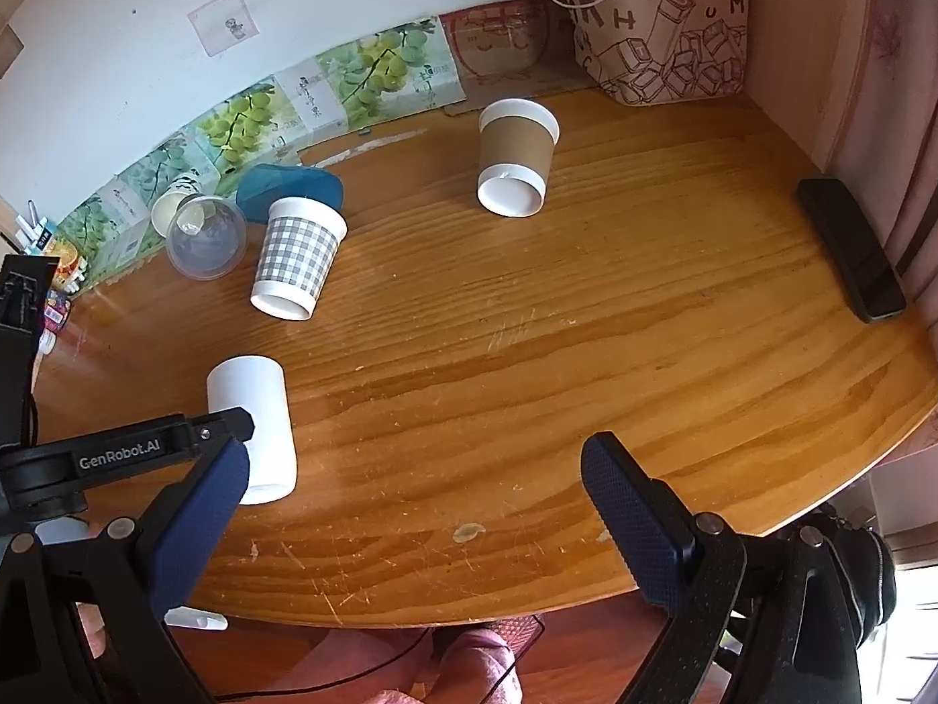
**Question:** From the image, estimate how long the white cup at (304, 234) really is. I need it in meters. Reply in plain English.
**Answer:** Judging from the image, the white cup at (304, 234) is about 0.102 m long.

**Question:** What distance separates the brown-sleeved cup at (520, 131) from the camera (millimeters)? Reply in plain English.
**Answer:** The range from the camera to the brown-sleeved cup at (520, 131) is 295 mm.

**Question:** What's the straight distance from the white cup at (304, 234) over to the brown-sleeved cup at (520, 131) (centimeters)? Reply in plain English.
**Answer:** Straight-line distance, the white cup at (304, 234) to the brown-sleeved cup at (520, 131): 18.9 cm.

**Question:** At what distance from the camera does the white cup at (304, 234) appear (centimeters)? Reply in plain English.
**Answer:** The camera sees the white cup at (304, 234) at a depth of 31.3 cm.

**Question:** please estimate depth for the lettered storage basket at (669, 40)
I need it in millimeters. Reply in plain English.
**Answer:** The distance from the camera to the lettered storage basket at (669, 40) is 287 mm.

